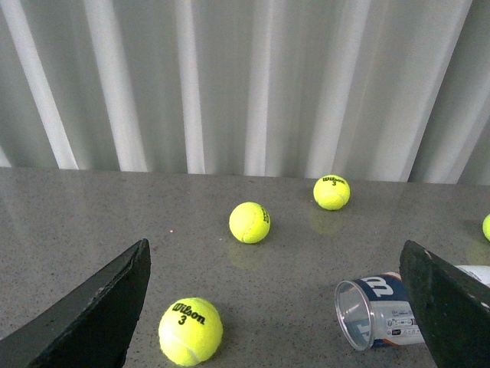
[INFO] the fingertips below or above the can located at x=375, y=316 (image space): above
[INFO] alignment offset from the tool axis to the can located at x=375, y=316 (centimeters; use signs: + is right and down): (12.4, 19.6)
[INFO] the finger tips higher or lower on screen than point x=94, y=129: lower
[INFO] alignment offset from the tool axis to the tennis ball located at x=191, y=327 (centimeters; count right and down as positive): (-6.2, 20.7)
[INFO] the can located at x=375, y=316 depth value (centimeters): 30.7
